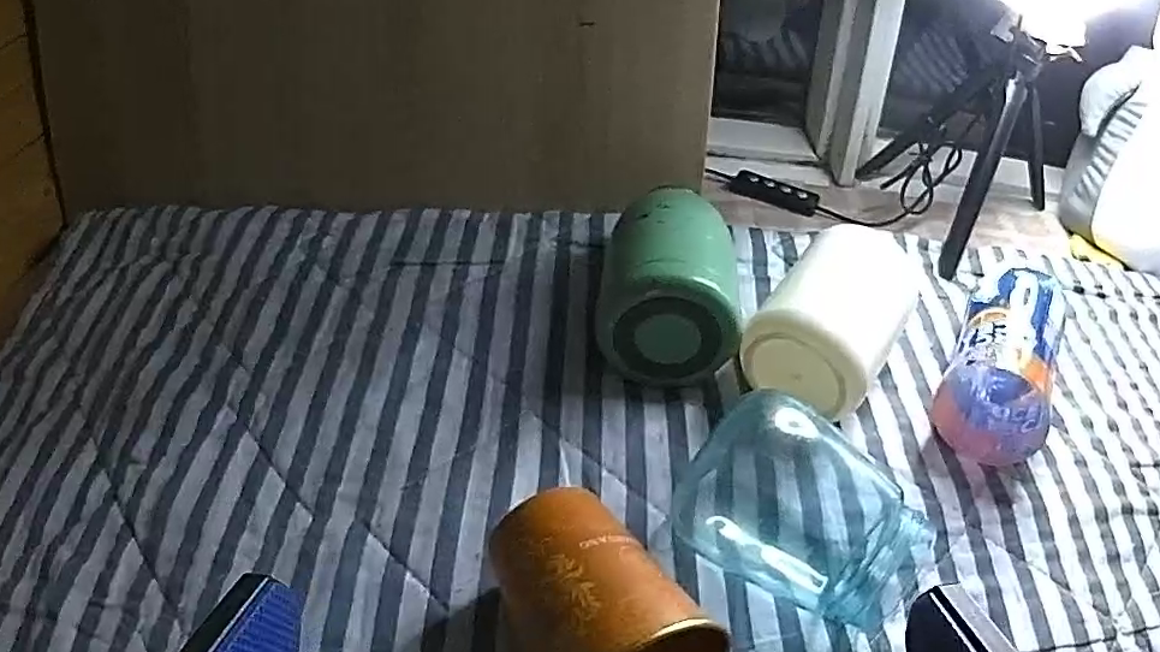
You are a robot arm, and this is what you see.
Width of the teal jar at 671,307 please. Roughly is fine. -> My estimate is 3 inches.
